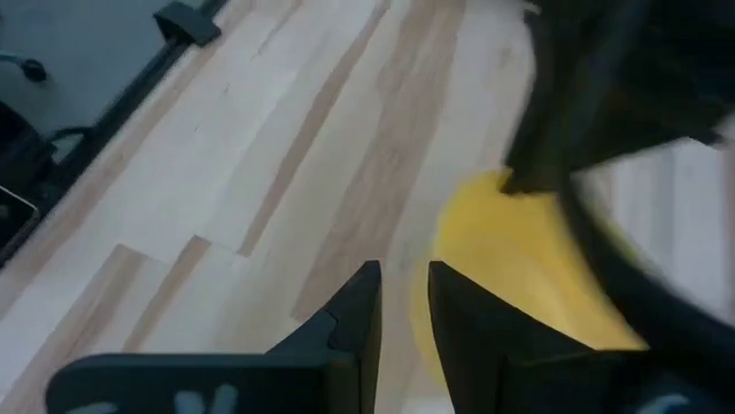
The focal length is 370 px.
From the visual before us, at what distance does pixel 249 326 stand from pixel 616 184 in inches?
12.64

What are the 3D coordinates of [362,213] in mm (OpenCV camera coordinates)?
(-5, 2, 288)

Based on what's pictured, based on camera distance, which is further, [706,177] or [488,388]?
[706,177]

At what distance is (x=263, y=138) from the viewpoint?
0.305 meters

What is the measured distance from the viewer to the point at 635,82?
122 mm

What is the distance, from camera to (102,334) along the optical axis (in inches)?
9.25

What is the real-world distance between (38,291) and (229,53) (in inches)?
9.24

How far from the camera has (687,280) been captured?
295 mm

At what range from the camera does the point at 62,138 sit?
0.268 meters

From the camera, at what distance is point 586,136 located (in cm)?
14.0

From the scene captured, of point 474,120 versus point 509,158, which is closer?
point 509,158

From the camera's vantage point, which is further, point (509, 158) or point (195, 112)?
point (195, 112)

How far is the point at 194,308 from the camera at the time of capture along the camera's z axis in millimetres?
247

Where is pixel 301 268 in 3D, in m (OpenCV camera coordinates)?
(-0.048, 0.041, 0.266)

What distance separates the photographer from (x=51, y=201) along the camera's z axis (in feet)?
0.860

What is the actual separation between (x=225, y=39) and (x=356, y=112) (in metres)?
0.142

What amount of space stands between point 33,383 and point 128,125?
0.186 m

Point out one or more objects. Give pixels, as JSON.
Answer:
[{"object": "bowl", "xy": [518, 276]}]
